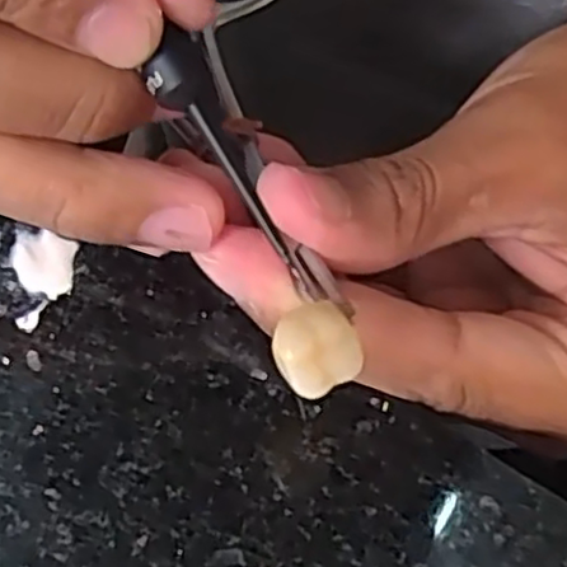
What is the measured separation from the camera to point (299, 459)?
5.62 inches

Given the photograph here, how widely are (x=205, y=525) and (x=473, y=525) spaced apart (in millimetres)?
41

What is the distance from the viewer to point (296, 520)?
0.139 m

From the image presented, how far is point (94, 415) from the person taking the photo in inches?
5.67

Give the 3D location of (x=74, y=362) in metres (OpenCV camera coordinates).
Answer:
(-0.037, 0.014, 0.148)

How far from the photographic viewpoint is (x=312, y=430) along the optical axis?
145 mm

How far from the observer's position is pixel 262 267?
0.134m

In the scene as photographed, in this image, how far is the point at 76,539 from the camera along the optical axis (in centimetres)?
13.5

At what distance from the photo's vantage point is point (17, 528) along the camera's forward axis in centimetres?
13.5

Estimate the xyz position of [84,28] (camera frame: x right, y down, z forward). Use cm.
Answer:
(-2.7, -3.4, 10.7)

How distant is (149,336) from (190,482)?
1.03 inches

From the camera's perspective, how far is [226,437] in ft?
0.471

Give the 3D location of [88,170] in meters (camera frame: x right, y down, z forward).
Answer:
(-0.030, -0.017, 0.123)

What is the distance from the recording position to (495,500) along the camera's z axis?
5.57 inches

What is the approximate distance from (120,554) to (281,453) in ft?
0.099
